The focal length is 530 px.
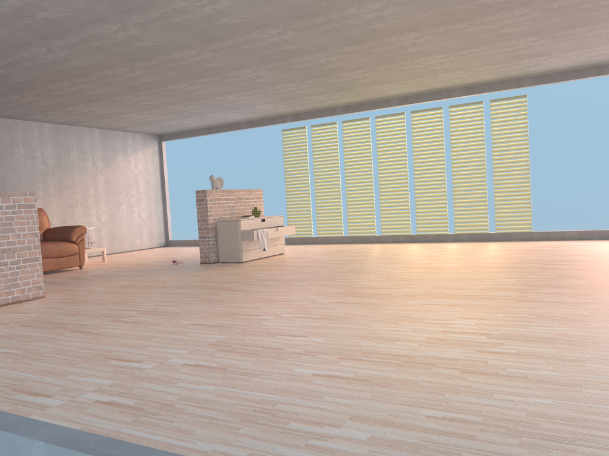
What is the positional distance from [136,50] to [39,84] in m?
1.94

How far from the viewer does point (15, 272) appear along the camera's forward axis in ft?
16.3

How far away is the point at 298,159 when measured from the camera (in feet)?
32.8

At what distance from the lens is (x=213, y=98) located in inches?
318

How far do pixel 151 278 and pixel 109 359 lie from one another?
3.46 m

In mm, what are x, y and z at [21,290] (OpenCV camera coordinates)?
(-2699, 598, 5024)

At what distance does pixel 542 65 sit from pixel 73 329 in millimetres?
6700

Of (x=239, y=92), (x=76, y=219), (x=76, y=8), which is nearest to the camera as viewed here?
(x=76, y=8)

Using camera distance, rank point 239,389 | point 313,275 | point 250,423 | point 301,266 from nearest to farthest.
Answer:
point 250,423, point 239,389, point 313,275, point 301,266

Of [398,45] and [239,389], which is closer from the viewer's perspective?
[239,389]

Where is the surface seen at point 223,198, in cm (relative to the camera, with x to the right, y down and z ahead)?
(-119, -43, 774)

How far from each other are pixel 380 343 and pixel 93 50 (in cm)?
436

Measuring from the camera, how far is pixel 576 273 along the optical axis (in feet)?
15.7

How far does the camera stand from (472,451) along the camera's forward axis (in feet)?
5.25

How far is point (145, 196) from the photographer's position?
11269 mm

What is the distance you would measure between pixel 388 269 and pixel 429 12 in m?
2.64

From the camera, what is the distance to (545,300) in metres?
3.71

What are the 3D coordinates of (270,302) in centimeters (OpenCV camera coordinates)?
(-27, 60, 425)

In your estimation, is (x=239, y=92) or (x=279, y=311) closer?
(x=279, y=311)

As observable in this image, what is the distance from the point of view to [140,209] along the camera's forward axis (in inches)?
439

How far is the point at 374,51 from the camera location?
6.03 metres

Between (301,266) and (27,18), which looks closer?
(27,18)

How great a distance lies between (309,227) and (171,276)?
13.3 ft
